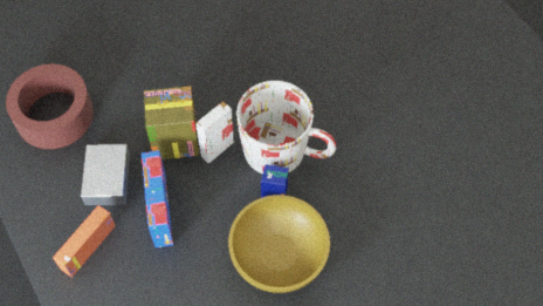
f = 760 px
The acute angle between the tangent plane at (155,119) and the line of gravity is 88°.
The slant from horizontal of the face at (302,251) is 25°.
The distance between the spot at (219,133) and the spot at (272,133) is 3 in.
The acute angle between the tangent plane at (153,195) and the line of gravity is 90°.
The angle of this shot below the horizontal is 62°.
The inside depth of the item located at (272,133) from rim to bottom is 3 in.
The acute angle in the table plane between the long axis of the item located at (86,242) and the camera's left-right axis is 56°.
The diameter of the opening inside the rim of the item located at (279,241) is 5 in.
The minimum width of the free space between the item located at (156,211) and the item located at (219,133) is 2 in.
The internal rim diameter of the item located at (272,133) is 4 in.
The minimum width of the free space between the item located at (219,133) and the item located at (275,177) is 3 in.
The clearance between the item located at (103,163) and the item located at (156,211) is 1 in.
